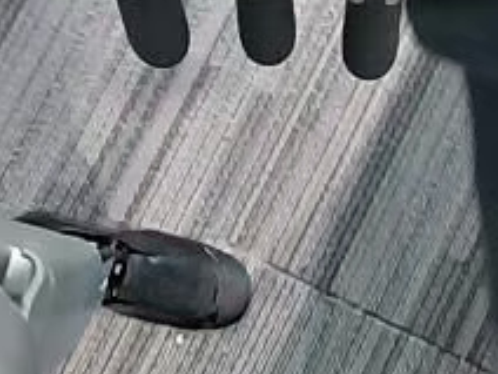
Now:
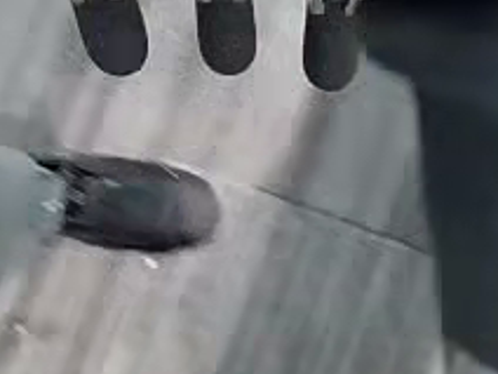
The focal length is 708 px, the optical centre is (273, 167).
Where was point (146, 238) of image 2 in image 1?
[179, 315]
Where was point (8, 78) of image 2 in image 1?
[63, 146]
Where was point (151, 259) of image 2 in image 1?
[181, 335]
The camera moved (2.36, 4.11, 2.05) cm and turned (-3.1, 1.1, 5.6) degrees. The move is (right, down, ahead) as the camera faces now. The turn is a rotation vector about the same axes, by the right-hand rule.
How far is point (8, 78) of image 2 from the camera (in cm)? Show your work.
In image 1: (63, 146)
Lens distortion: small
Corrected for the turn = (63, 146) rotated by (3.1, -1.1, -5.6) degrees = (45, 129)
Parallax in y = 129 − 78 = 51 px
Pixels from centre = 129 − 167 = -38 px
Depth = (focal length × move down − pixels from centre × move ahead) / parallax = (708 × 4.11 − (-38) × 2.05) / 51 = (2909.88 − (-77.9)) / 51 = 2987.78 / 51 = 58.6 cm
